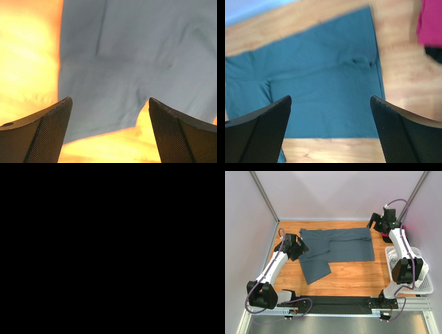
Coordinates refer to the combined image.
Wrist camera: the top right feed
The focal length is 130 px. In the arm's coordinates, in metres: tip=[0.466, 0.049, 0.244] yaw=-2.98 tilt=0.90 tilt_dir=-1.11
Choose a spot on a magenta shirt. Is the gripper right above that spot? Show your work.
Magenta shirt: pixel (430, 20)
Where the gripper would land: (360, 87)
Gap right in the image ≈ 0.136 m
Gap up in the image ≈ 0.128 m
Image right, in the arm's axes = (cos(yaw), sin(yaw)) = (cos(-2.98), sin(-2.98)) = (-0.987, -0.161)
Image up, in the arm's axes = (-sin(yaw), cos(yaw)) = (0.161, -0.987)
Move = gap right × image right + gap up × image up = 0.136 × (-0.987, -0.161) + 0.128 × (0.161, -0.987) = (-0.114, -0.148) m
New position = tip + move = (0.466, 0.049) + (-0.114, -0.148) = (0.352, -0.099) m
Length of the move = √((-0.114)² + (-0.148)²) = 0.187 m
Lined up (within 0.02 m)? 0.187 ≥ 0.02, so no
